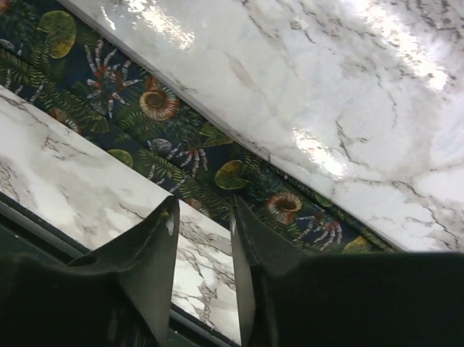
The distance between the lens and the fabric located at (x=23, y=39) is 0.15 m.
Measured against the claw, the fabric located at (x=23, y=39) lies left.
